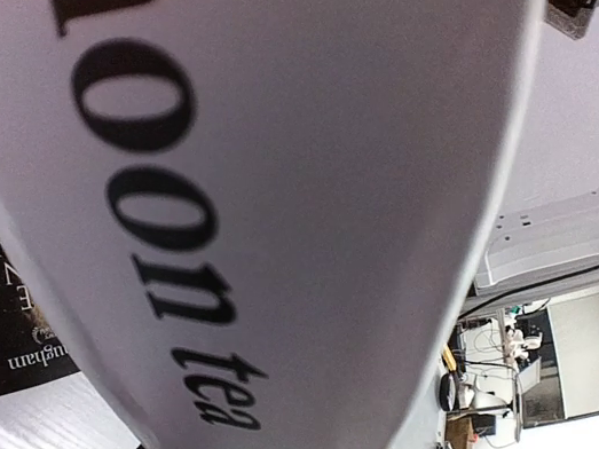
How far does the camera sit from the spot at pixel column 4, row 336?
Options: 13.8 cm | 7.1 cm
13.8 cm
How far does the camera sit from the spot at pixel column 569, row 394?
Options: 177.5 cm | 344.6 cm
344.6 cm
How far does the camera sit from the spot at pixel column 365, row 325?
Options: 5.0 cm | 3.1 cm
5.0 cm
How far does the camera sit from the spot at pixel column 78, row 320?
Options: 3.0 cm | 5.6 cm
5.6 cm
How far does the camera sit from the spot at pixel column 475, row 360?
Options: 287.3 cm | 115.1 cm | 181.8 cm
287.3 cm
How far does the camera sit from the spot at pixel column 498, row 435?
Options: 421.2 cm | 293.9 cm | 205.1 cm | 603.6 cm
293.9 cm
